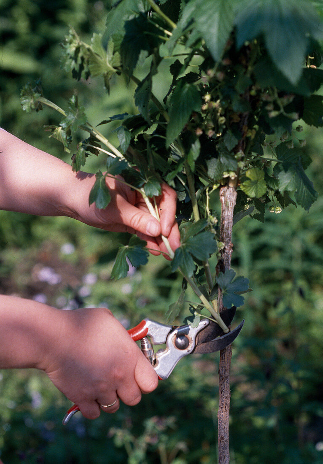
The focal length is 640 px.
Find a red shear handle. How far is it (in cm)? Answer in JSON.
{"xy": [135, 337], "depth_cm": 64.7}
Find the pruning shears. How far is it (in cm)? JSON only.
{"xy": [178, 342], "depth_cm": 63.8}
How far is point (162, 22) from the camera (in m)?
0.51
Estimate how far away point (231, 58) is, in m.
0.50
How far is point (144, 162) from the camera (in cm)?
56.3
